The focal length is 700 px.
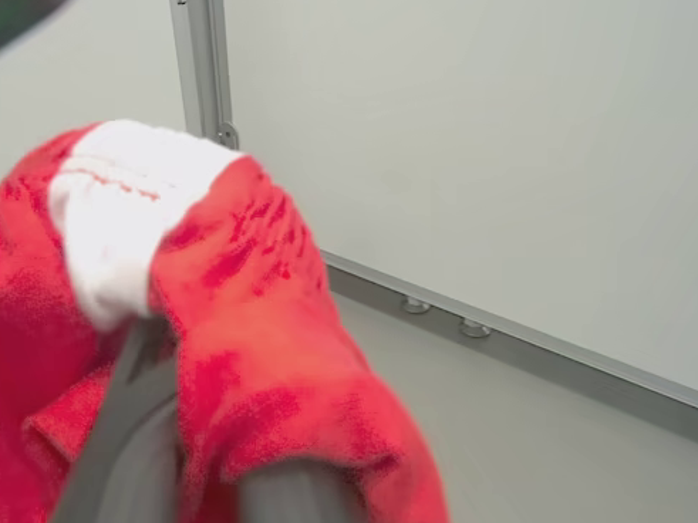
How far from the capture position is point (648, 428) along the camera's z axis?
2.887 ft

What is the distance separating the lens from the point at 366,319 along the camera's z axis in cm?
108.0

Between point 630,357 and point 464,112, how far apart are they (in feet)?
1.07

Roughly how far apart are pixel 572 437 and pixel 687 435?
121mm

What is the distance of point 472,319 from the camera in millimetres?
946

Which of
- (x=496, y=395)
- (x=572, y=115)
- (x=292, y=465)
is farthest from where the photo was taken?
(x=496, y=395)

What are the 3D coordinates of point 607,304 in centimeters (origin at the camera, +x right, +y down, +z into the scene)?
(27.5, 4.7, 83.2)

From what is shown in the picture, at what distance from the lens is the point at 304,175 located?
100.4 cm

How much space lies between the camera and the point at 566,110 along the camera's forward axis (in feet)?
2.52

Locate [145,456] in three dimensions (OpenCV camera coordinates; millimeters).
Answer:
(-22, 22, 74)

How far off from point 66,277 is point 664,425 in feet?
2.94

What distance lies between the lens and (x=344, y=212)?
0.99m

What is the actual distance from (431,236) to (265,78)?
31.7 cm

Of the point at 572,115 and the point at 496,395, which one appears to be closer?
the point at 572,115

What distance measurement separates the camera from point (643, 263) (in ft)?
2.59

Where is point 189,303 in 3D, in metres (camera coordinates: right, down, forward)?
(-0.021, 0.006, 0.092)

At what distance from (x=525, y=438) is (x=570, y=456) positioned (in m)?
0.05

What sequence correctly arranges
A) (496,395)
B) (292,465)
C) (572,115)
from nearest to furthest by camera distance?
(292,465), (572,115), (496,395)

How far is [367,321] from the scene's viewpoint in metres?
1.07

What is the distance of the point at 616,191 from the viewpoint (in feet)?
2.54

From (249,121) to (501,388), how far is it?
19.94 inches
